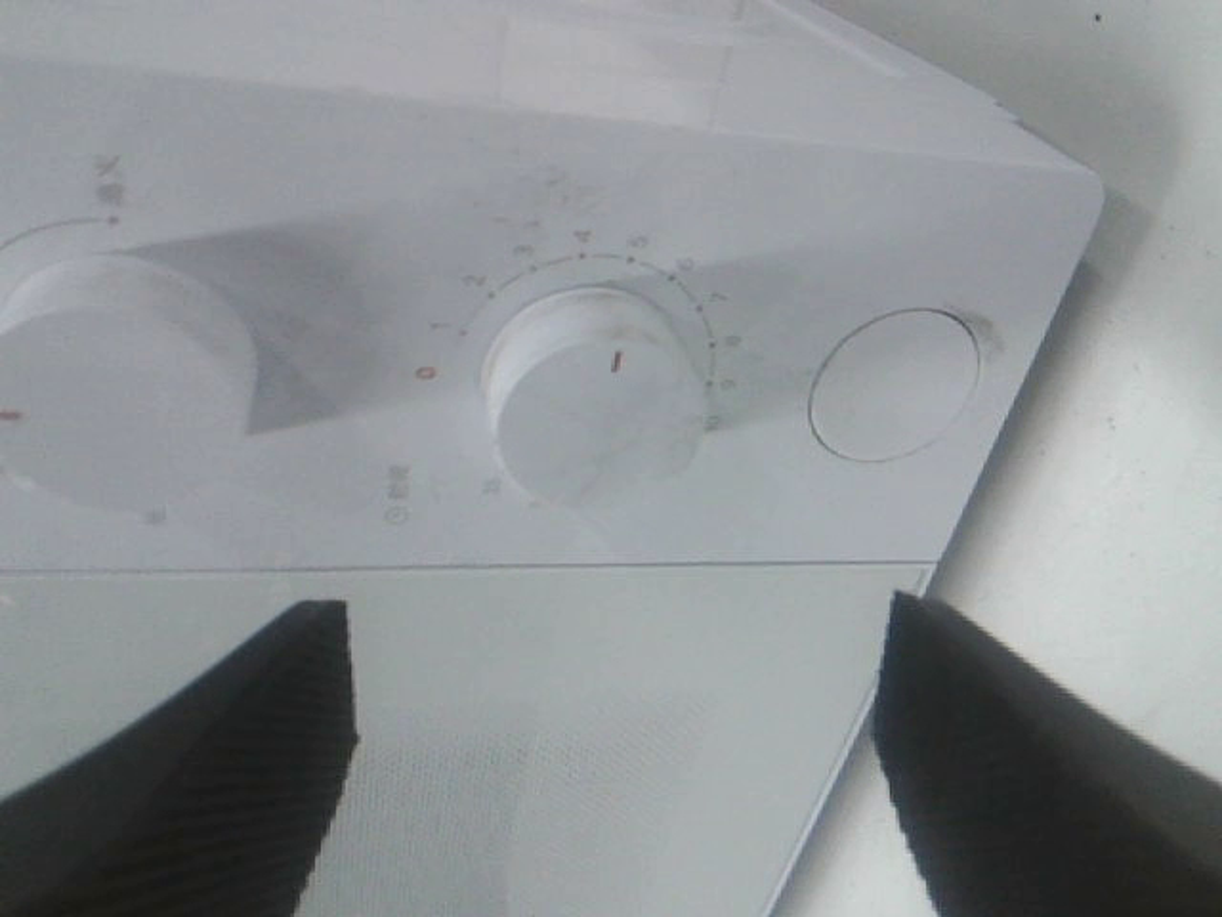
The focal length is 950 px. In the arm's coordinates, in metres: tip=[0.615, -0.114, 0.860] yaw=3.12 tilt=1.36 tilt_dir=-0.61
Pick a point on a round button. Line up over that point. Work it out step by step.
Round button: at (592, 383)
Spot straight below the gripper: right of the picture
Error right in the picture: about -0.028 m
Error up in the picture: about 0.044 m
Picture right, in the arm's axes = (cos(yaw), sin(yaw)) = (cos(3.12), sin(3.12)) = (-1.000, 0.022)
Picture up, in the arm's axes = (-sin(yaw), cos(yaw)) = (-0.022, -1.000)
Move = error right * picture right + error up * picture up = -0.028 * (-1.000, 0.022) + 0.044 * (-0.022, -1.000) = (0.027, -0.045) m
New position = tip + move = (0.615, -0.114) + (0.027, -0.045) = (0.642, -0.159) m
Distance to move = sqrt(0.027^2 + (-0.045)^2) = 0.052 m
Lined up before moving (within 0.02 m)? 0.052 >= 0.02, so no
